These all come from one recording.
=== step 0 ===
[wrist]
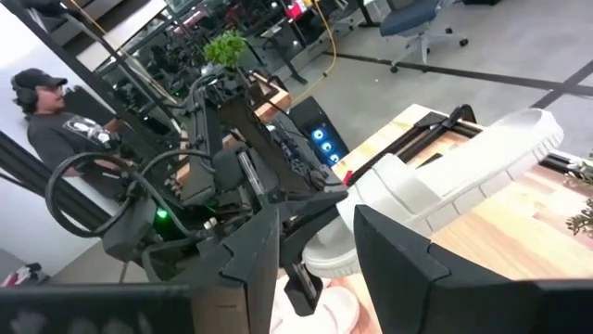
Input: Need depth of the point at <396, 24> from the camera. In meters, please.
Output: I'd estimate 2.72 meters.
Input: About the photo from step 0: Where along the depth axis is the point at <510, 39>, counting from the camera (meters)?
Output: 2.37 meters from the camera.
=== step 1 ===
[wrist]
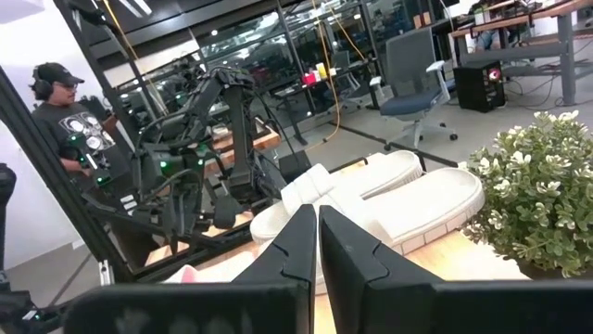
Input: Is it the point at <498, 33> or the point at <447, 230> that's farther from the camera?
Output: Probably the point at <498, 33>.
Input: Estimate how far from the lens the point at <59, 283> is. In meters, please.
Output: Estimated at 3.00 meters.
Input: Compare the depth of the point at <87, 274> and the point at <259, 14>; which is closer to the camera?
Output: The point at <87, 274> is closest.
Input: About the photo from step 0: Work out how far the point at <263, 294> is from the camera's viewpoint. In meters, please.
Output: Estimated at 0.08 meters.
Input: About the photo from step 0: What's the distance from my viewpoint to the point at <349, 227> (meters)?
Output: I'd estimate 0.27 meters.
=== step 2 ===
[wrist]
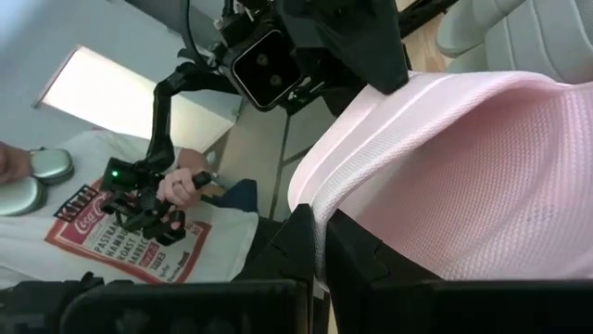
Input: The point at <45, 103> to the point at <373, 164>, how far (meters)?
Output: Close to 4.12 meters.
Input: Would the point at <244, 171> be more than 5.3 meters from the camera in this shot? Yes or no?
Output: No.
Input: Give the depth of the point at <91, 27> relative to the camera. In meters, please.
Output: I'd estimate 3.47 meters.
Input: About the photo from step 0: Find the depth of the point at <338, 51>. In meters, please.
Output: Estimated at 4.55 meters.
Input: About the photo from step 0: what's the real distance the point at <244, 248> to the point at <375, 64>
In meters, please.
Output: That's roughly 3.72 meters.
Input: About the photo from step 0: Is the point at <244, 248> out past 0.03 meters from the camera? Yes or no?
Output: Yes.
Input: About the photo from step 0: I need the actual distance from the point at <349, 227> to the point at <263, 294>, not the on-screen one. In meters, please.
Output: My estimate is 0.20 meters.
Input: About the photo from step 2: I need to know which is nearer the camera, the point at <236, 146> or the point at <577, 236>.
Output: It looks like the point at <577, 236> is nearer.
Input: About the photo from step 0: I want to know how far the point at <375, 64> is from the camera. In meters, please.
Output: It's roughly 3.47 meters from the lens.
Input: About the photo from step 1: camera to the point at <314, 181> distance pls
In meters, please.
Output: Close to 0.40 meters.
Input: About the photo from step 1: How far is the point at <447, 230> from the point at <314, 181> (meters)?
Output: Best guess: 0.17 meters.
